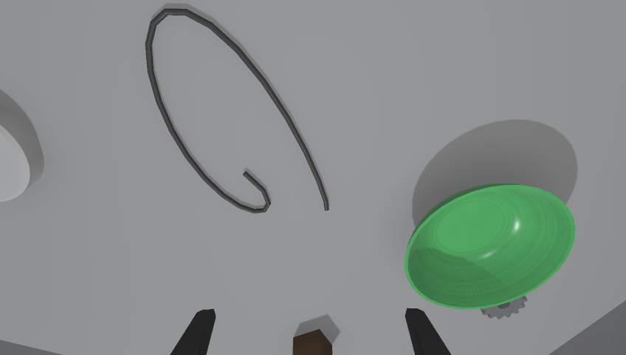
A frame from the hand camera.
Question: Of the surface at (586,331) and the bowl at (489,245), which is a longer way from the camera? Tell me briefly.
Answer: I think the surface at (586,331).

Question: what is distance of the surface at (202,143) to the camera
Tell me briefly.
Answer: The surface at (202,143) sits about 278 millimetres away.

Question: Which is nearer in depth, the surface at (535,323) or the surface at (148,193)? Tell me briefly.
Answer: Pretty sure it's the surface at (148,193).

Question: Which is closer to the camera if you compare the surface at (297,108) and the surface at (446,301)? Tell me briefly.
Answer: Looks like the surface at (297,108).

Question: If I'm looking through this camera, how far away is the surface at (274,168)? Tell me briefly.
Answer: About 291 millimetres.

